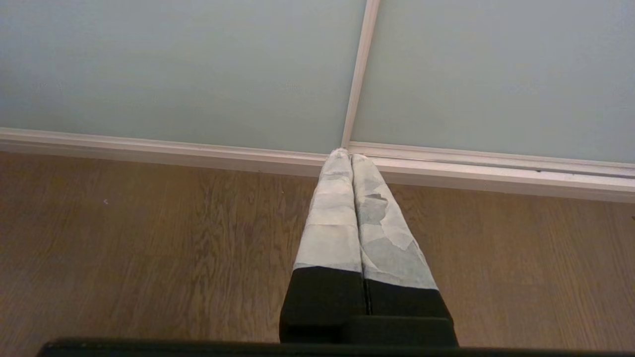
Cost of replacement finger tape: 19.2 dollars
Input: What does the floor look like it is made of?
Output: Wood or wood-effect boards
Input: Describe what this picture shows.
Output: A black gripper with its pale-wrapped fingers held together points across a brown wood-grain floor towards frosted-looking panels in light frames.
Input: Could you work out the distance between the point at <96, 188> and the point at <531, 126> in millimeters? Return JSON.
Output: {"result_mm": 916}
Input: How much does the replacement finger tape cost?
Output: 19.2 dollars
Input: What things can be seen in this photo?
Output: A gripper with two tape-wrapped fingers, a wooden-looking floor, and pale panels with light-coloured frames.
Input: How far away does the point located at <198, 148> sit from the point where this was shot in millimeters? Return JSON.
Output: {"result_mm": 719}
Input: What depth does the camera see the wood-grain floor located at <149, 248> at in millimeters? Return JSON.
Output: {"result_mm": 683}
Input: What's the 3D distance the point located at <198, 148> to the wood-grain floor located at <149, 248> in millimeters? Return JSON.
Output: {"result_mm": 238}
